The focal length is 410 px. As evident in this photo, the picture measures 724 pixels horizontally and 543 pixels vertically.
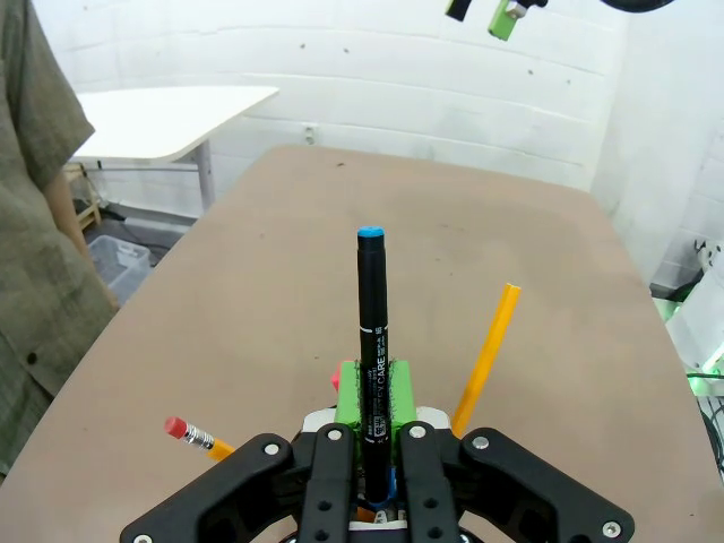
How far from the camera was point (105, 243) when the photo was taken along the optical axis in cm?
159.7

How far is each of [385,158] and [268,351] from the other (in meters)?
0.43

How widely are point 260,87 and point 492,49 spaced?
86.2 cm

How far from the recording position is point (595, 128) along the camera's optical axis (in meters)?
1.39

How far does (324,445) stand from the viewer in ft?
0.32

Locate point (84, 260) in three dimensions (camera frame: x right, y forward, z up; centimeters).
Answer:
(-38.8, 48.3, 2.3)

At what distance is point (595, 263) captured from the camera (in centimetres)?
47.6

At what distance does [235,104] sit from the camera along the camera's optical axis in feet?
2.98

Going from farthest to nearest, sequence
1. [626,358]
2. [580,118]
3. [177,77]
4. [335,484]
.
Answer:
[177,77] > [580,118] > [626,358] > [335,484]

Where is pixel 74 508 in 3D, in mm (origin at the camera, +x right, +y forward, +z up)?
(-200, 201, -161)

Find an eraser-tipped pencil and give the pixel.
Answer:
(194,437)

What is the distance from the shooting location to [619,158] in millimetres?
1353

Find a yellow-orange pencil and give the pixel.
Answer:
[488,360]

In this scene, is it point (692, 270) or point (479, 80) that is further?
point (692, 270)

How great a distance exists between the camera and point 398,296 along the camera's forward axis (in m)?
0.40

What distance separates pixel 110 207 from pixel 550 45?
2.30 meters

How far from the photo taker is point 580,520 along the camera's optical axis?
6.5cm

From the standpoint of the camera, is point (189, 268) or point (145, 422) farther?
point (189, 268)

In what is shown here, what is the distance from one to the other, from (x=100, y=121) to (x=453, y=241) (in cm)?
91.1
